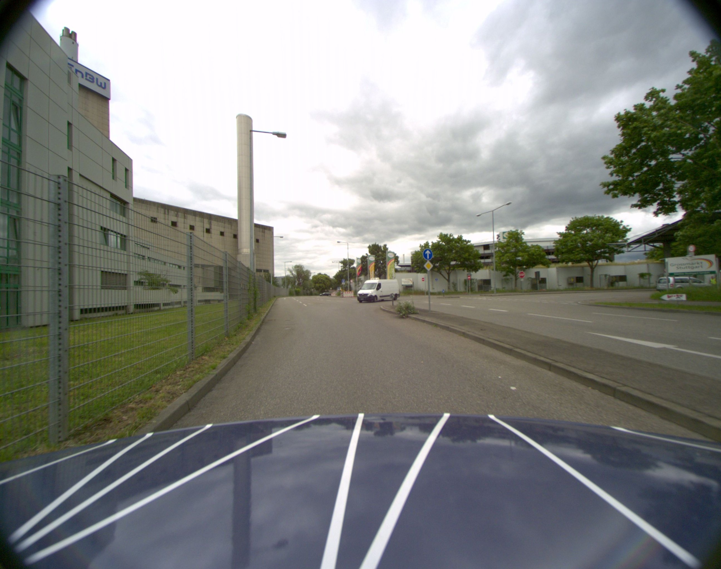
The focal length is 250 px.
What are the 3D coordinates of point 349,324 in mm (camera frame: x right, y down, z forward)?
(-564, 1672, 11518)

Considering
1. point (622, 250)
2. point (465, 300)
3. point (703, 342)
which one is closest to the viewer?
point (703, 342)

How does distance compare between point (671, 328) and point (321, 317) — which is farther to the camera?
point (321, 317)

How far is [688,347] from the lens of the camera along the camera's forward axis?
5947mm

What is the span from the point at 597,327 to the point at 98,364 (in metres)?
13.9

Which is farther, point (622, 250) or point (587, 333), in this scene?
point (622, 250)

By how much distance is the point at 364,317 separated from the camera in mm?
13732

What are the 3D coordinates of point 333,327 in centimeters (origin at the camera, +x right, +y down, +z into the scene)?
(-120, 170, 1075)

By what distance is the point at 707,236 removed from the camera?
1883 centimetres

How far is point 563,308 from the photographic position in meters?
16.3

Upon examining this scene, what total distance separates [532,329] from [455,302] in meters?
13.9

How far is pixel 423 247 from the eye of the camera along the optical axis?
46057 mm

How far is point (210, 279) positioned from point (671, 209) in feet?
73.8

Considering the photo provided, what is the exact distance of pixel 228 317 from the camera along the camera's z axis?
7.67m

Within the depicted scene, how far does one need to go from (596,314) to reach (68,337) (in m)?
22.1

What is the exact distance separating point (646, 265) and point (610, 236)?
420 inches

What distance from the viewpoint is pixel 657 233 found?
103 ft

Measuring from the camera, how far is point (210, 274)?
20.0 feet

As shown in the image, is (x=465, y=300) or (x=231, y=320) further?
(x=465, y=300)

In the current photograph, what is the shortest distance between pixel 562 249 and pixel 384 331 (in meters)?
49.7

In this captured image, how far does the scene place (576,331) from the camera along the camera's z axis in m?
8.38

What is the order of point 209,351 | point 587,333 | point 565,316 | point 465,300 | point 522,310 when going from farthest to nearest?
1. point 465,300
2. point 522,310
3. point 565,316
4. point 587,333
5. point 209,351

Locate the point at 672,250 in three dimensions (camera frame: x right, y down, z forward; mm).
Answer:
(49655, -5904, 40511)
